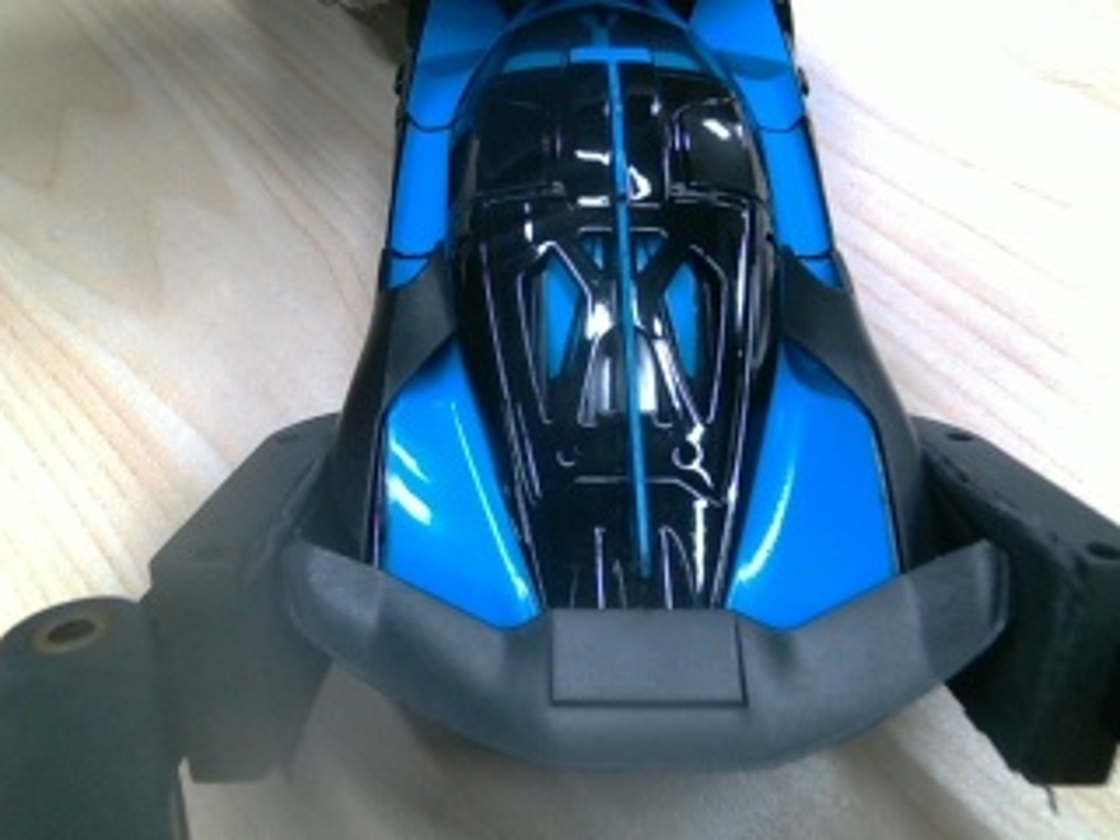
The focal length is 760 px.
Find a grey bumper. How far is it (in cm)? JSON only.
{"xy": [645, 659], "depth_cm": 5.9}
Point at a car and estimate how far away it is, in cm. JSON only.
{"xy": [617, 351], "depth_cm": 7.3}
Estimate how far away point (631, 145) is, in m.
0.081
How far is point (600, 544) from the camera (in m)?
0.068
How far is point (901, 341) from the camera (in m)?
0.122
